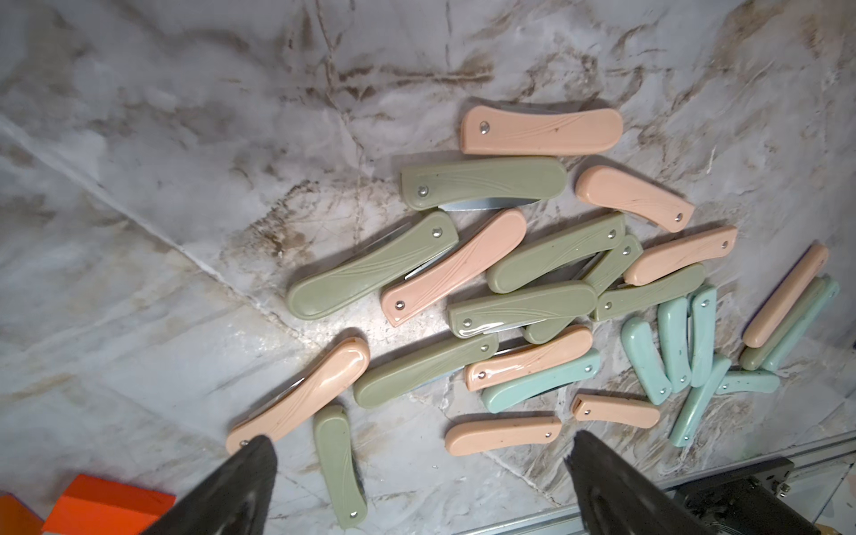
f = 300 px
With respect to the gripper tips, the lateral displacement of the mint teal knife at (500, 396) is six centimetres to the right.
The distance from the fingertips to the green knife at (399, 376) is nine centimetres.
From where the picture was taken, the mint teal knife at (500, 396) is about twenty-one centimetres away.
